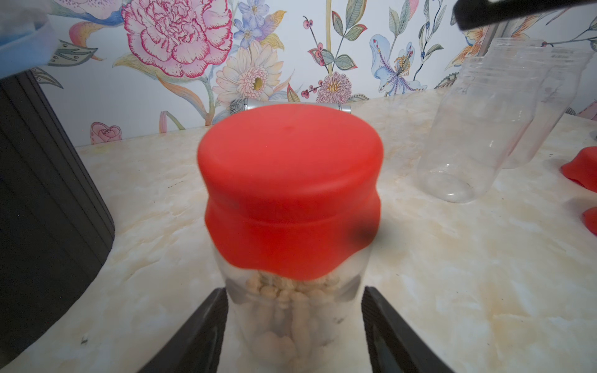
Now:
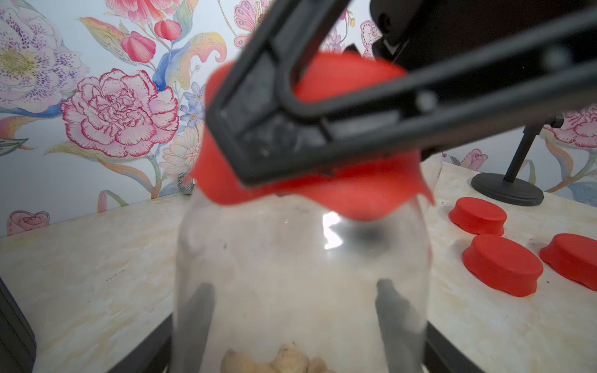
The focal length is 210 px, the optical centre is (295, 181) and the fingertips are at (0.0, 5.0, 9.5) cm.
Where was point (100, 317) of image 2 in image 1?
[164, 215]
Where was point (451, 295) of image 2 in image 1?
[564, 256]
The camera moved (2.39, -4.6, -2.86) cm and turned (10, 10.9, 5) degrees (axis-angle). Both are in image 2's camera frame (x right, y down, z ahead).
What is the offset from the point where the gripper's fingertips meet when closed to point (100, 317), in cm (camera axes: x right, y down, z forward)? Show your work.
In image 1: (164, 215)
Lens distortion: small, but non-square pixels can throw off triangulation
Depth ≈ 21.4 cm
Right of the camera ≈ -20.0 cm
Down from the camera ≈ 13.1 cm
Offset = (right, down, depth) - fingertips = (-20.0, 13.1, 21.4) - (0.0, 5.0, 9.5) = (-20.0, 8.1, 11.9) cm
Would the fingertips close on that exact spot? no
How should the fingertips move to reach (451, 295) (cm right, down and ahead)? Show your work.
In image 1: (564, 256)
Lens distortion: small
Without the rotation = (564, 256) rotated by (-10, -10.9, -5) degrees = (496, 261)
Shift in x = 496 - 451 = 45 px
Pixels from centre = 496 - 295 = 201 px
Depth = (focal length × move right - pixels from centre × move ahead) / shift = (210 × 2.39 - 201 × (-2.86)) / 45 = (501.9 - (-574.86)) / 45 = 1076.76 / 45 = 23.9 cm
Right of the camera ≈ 17.8 cm
Down from the camera ≈ 12.1 cm
Offset = (right, down, depth) - fingertips = (17.8, 12.1, 23.9) - (0.0, 5.0, 9.5) = (17.8, 7.1, 14.4) cm
Would the fingertips close on that exact spot? no
